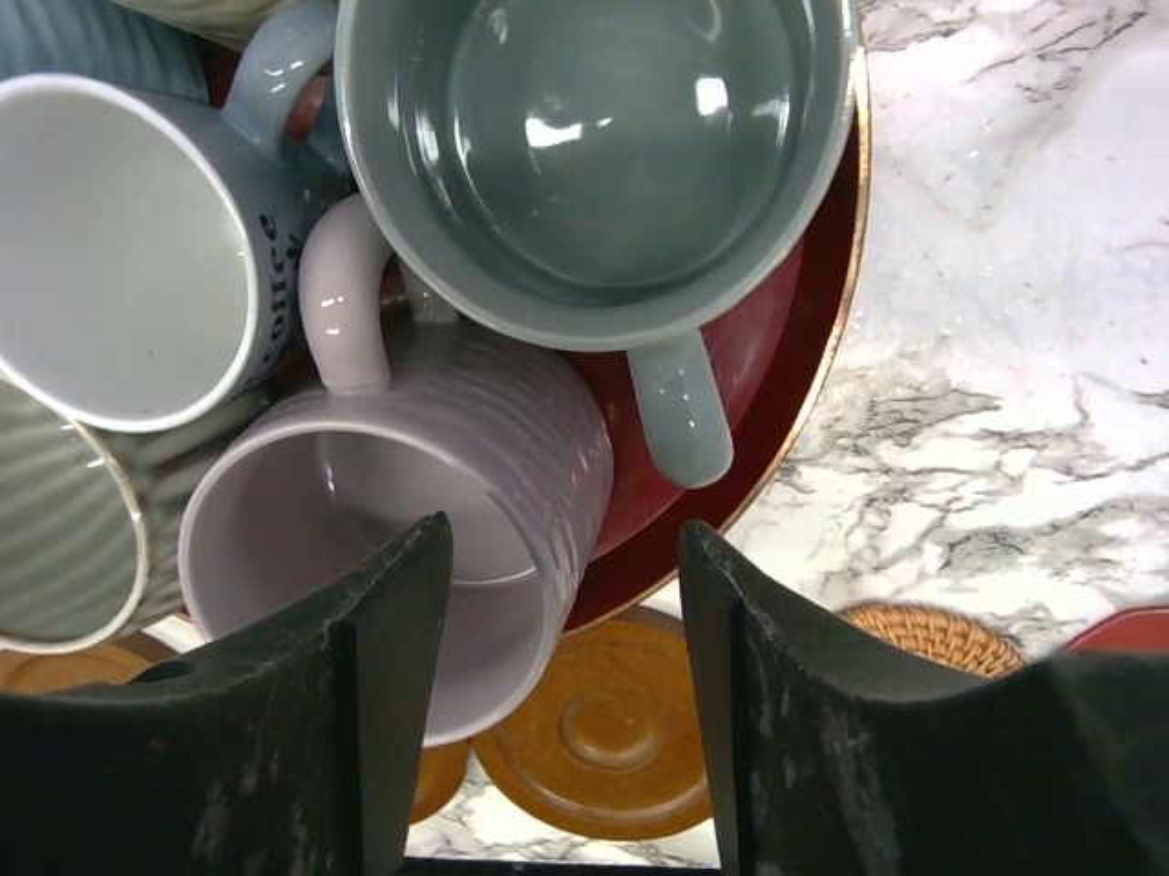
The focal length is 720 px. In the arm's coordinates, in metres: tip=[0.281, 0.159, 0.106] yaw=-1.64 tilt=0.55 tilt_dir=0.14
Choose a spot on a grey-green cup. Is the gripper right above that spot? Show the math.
Grey-green cup: pixel (598, 168)
Going straight down, the gripper lands at: (584, 475)
Offset right in the picture ≈ -0.001 m
Offset up in the picture ≈ 0.074 m
Picture right, in the arm's axes = (cos(yaw), sin(yaw)) = (cos(-1.64), sin(-1.64)) = (-0.069, -0.998)
Picture up, in the arm's axes = (-sin(yaw), cos(yaw)) = (0.998, -0.069)
Move = offset right × picture right + offset up × picture up = -0.001 × (-0.069, -0.998) + 0.074 × (0.998, -0.069) = (0.074, -0.004) m
Goal = tip + move = (0.281, 0.159) + (0.074, -0.004) = (0.355, 0.155) m
Distance to move = √(0.074² + (-0.004)²) = 0.074 m
Lined up (within 0.02 m)? 0.074 ≥ 0.02, so no
